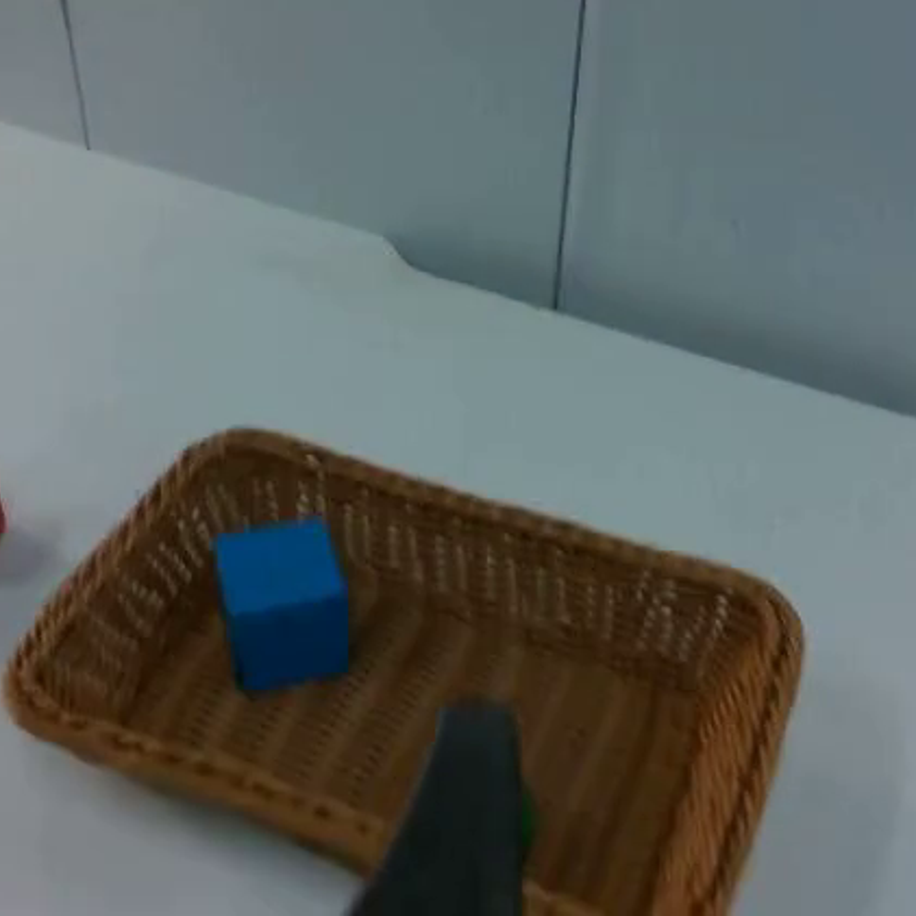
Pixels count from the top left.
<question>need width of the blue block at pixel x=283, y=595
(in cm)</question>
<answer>5.1 cm</answer>
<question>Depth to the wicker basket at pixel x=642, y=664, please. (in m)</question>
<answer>0.591 m</answer>
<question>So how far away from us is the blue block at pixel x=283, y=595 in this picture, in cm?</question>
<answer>55.2 cm</answer>
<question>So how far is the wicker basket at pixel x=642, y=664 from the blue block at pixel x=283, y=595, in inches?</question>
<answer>6.5 in</answer>
